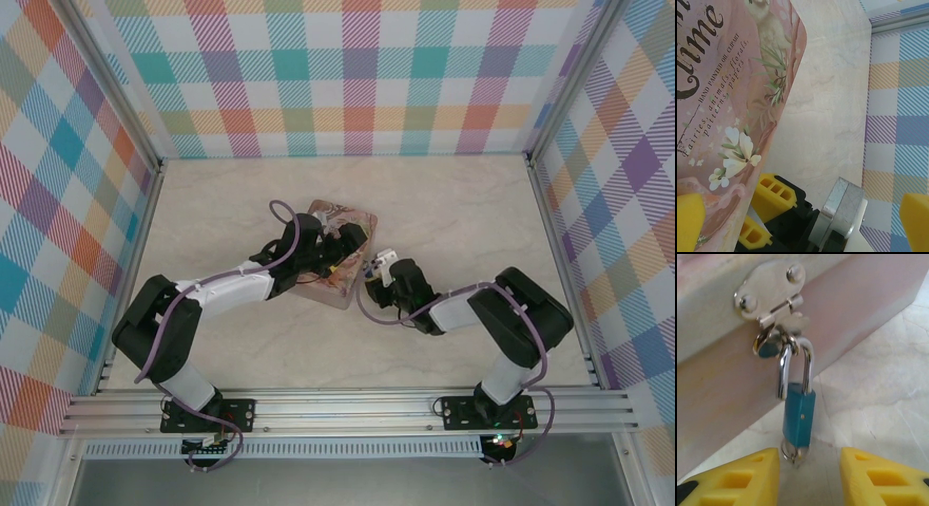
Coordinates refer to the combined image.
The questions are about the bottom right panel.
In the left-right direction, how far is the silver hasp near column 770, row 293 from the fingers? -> Left by 12 mm.
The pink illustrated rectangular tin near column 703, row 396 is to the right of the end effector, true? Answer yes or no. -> No.
